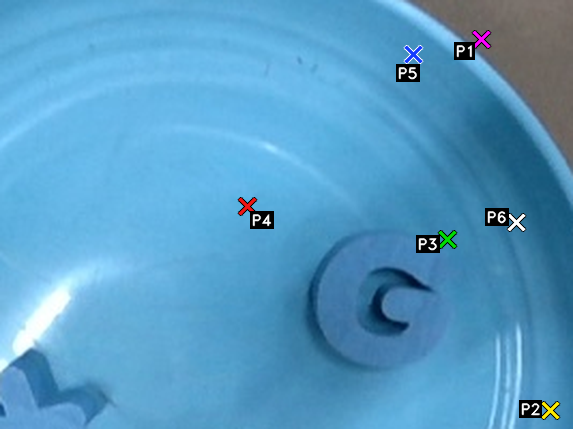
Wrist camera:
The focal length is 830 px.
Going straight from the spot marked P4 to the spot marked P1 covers 2.7 inches.
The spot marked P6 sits 7.4 inches from the camera.
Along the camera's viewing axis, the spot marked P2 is 7.5 inches out.
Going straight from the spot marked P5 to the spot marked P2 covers 3.4 inches.
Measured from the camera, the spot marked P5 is 6.9 inches away.
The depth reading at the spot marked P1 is 7.7 inches.
